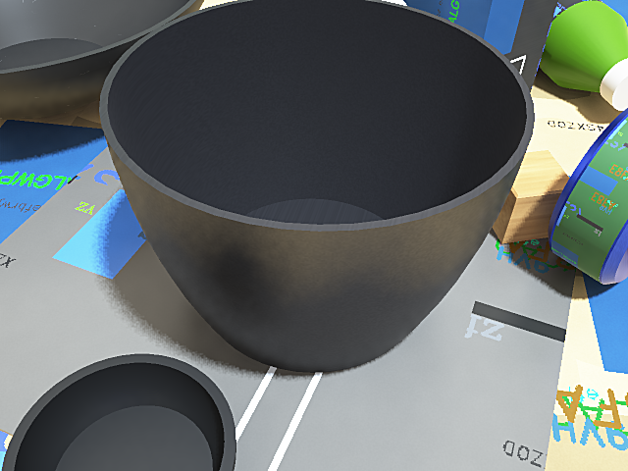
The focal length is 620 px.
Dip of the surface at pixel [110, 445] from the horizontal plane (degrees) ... 0
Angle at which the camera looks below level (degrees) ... 45
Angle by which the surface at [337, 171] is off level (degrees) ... 72
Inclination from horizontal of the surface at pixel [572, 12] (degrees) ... 30
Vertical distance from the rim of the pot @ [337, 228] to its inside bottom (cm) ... 10.4
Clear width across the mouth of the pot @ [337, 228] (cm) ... 15.2
